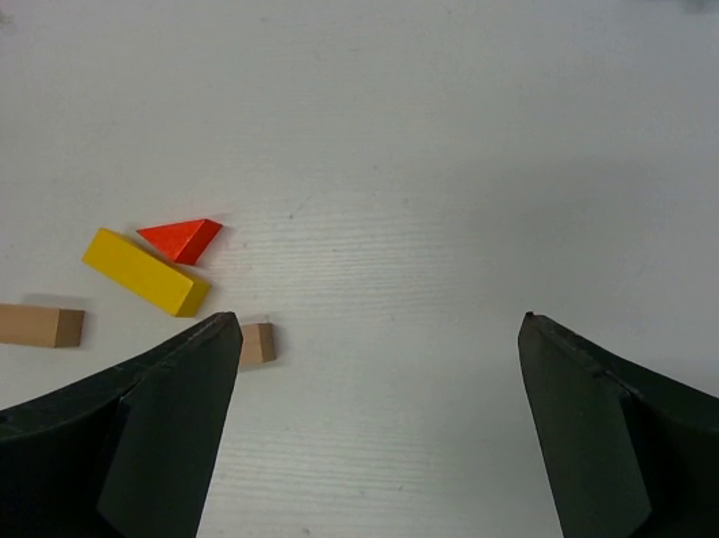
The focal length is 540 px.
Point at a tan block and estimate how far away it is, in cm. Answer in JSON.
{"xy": [14, 324], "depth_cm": 33.6}
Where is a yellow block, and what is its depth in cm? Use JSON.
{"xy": [177, 292], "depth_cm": 32.5}
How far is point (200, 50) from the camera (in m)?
0.37
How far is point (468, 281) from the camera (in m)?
0.33
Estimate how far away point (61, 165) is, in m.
0.37
